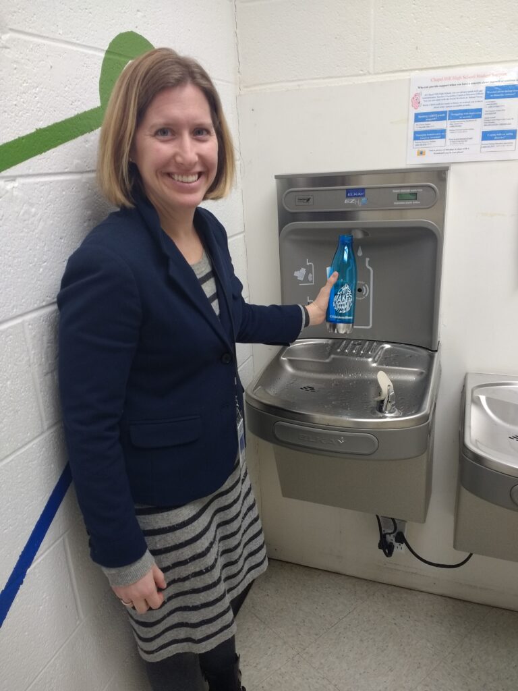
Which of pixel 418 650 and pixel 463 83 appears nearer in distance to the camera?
pixel 463 83

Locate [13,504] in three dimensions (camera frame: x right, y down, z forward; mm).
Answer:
(-401, 260, 859)

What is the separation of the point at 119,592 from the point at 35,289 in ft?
1.76

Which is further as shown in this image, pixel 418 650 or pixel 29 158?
pixel 418 650

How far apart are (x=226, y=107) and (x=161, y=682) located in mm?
1403

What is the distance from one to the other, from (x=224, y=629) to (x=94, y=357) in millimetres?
656

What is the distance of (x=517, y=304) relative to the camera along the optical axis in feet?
4.51

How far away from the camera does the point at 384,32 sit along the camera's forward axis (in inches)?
51.1

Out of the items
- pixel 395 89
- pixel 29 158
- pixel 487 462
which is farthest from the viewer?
pixel 395 89

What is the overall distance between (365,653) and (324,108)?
1.55m

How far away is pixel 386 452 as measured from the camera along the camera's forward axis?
1169mm

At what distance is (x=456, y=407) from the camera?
1520mm

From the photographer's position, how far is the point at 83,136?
0.95 metres

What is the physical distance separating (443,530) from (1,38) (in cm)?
166

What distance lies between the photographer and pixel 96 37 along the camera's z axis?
951mm

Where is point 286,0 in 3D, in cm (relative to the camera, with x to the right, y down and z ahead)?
(7, -89, 136)

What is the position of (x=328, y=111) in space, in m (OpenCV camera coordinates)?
(0.18, -0.62, 1.39)

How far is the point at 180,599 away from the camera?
41.1 inches

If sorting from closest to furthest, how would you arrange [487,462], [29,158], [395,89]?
[29,158]
[487,462]
[395,89]

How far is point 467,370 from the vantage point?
148 centimetres

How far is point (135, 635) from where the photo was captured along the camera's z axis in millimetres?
1070

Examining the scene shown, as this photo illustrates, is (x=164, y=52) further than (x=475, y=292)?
No

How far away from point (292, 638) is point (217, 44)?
1705mm
